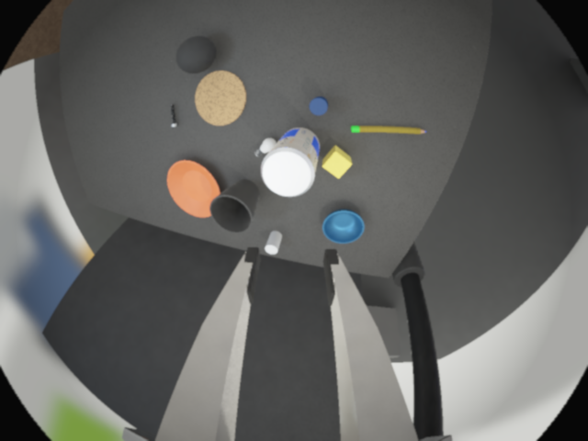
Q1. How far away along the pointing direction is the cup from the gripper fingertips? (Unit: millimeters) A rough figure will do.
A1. 255

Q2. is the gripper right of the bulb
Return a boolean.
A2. True

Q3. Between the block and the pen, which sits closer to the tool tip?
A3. block

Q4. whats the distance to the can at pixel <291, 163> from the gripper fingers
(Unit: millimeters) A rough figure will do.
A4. 137

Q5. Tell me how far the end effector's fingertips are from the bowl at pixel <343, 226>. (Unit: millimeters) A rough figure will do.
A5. 315

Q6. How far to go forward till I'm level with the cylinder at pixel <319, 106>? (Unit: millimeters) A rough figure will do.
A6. 200

